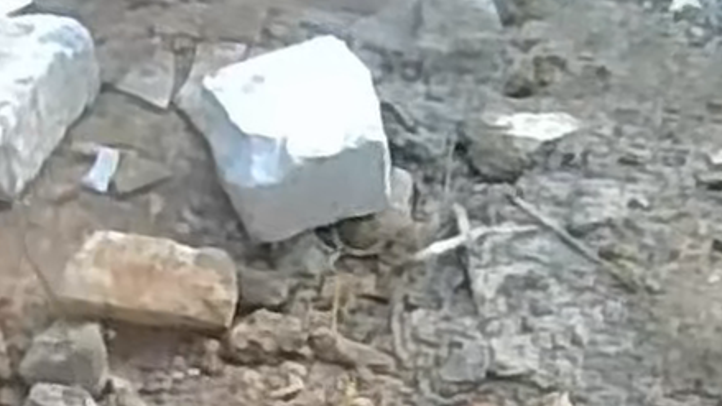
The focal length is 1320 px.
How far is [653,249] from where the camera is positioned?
124.6 centimetres

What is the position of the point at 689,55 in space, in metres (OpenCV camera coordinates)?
(0.372, -0.166, 1.512)

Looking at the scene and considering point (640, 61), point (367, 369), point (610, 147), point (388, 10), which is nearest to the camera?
point (367, 369)

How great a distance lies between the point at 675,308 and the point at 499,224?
225mm

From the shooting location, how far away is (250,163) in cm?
131.1

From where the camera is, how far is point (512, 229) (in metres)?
1.324

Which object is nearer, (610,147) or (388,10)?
(610,147)

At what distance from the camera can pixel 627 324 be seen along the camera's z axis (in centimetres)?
118.6

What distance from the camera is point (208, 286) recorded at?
1268 millimetres

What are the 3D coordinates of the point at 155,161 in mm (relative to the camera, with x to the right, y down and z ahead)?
(-229, -45, 1477)

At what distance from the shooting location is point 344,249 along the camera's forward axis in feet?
4.397

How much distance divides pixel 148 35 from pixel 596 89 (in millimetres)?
570

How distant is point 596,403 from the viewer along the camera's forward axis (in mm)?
1133

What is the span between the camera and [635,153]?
4.475 ft

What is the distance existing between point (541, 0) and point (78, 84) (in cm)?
56.9

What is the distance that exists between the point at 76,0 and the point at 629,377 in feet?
3.198

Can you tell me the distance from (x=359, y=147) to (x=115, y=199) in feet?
0.915

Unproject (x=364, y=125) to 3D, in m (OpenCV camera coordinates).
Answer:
(0.003, -0.077, 1.342)

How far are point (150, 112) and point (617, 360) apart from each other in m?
0.661

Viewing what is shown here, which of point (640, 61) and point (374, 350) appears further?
point (640, 61)

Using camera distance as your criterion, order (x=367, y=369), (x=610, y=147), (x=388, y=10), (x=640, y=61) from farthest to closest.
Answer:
1. (x=388, y=10)
2. (x=640, y=61)
3. (x=610, y=147)
4. (x=367, y=369)

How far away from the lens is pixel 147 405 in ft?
3.973
